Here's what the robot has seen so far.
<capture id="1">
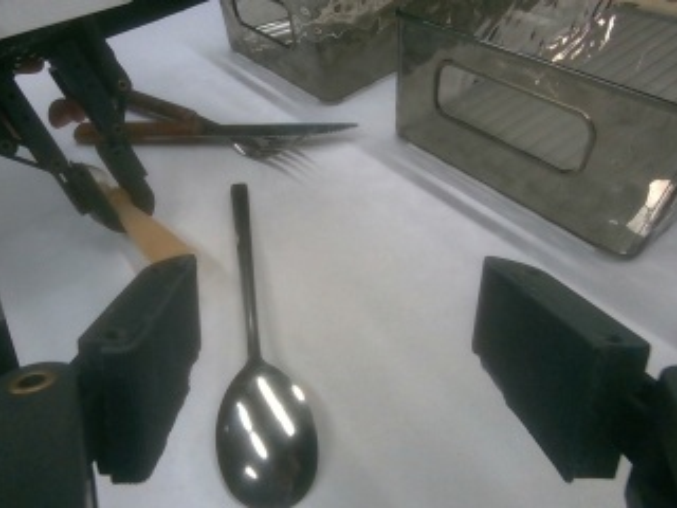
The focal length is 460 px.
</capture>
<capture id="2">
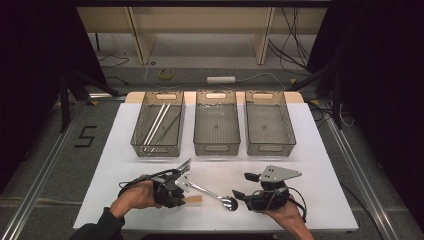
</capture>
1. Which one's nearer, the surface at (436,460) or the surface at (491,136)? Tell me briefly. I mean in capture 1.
The nearer one is the surface at (436,460).
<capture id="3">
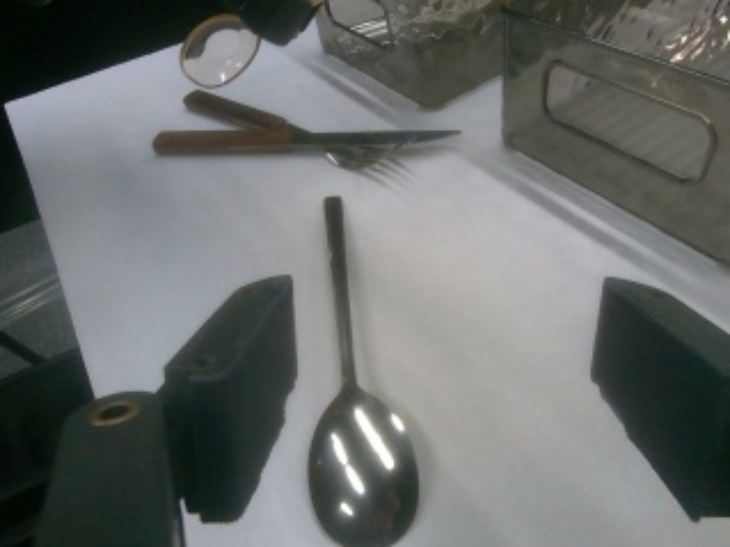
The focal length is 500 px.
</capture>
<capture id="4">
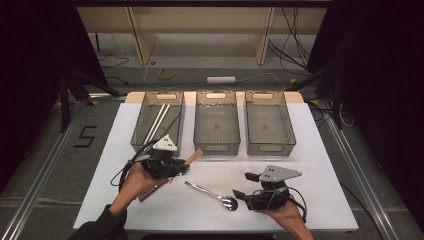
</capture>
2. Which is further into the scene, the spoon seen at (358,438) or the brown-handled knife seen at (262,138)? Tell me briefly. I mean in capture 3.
The brown-handled knife is deeper.
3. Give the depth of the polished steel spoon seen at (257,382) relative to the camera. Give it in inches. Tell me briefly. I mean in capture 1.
I'd estimate 6.9 inches.
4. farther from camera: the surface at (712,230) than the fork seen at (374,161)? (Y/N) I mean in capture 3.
N
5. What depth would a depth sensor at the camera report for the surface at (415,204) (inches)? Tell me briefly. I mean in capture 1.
It's about 10.1 inches away.
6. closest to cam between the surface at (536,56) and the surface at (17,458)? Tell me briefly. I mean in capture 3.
It looks like the surface at (536,56) is nearer.
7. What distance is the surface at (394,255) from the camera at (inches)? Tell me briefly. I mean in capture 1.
9.1 inches.
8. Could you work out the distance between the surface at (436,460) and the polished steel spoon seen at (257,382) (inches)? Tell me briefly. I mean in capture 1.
Roughly 2.8 inches.
